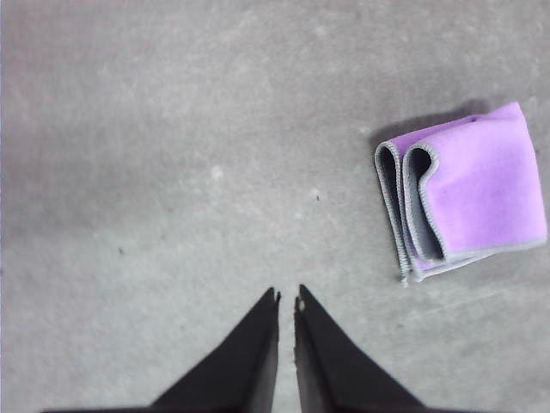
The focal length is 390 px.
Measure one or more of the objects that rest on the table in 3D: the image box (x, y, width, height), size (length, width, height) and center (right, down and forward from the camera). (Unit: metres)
1. folded purple cloth: [375, 102, 172, 178]; [0.139, 0.120, 0.046]; [0.163, -0.014, 0.314] m

